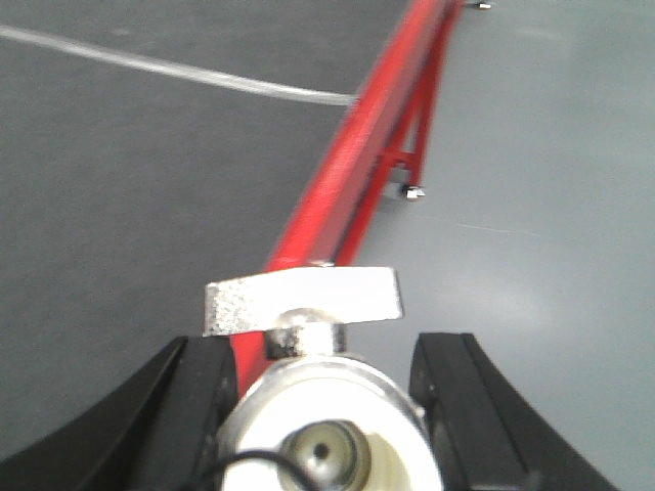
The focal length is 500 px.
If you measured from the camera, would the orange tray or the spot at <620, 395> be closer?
I can't tell, because I don't see any orange tray.
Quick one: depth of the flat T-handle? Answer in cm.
12.6 centimetres or so.
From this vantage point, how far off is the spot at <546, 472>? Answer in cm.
It's 7.3 centimetres away.
